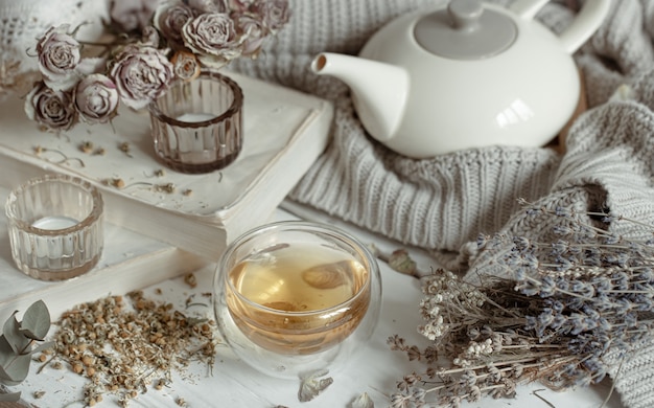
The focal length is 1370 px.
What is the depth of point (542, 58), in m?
0.992
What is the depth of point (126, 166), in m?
0.974
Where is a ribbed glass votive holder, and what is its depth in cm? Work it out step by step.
Location: (199, 123)
Opposite edges: (172, 168), (226, 76)
Size in the image = sqrt((226 - 172)^2 + (168 - 76)^2) = 107 px
True size ≈ 7.5 cm
Depth = focal length * true size / size in the image = 1370 * 7.5 / 107 = 96.0 cm
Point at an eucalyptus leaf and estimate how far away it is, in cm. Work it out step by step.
Location: (36, 321)
Opposite edges: (33, 339), (40, 300)
Size in the image = sqrt((40 - 33)^2 + (339 - 300)^2) = 40 px
True size ≈ 2.5 cm
Depth = focal length * true size / size in the image = 1370 * 2.5 / 40 = 85.6 cm
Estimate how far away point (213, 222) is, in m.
0.925
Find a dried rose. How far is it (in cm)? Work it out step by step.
Location: (59, 58)
Opposite edges: (56, 26), (62, 90)
Size in the image = sqrt((62 - 56)^2 + (90 - 26)^2) = 64 px
True size ≈ 4.3 cm
Depth = focal length * true size / size in the image = 1370 * 4.3 / 64 = 92.0 cm
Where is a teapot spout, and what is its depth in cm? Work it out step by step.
Location: (370, 90)
Opposite edges: (323, 52), (401, 119)
Size in the image = sqrt((401 - 323)^2 + (119 - 52)^2) = 103 px
True size ≈ 7.4 cm
Depth = focal length * true size / size in the image = 1370 * 7.4 / 103 = 98.4 cm
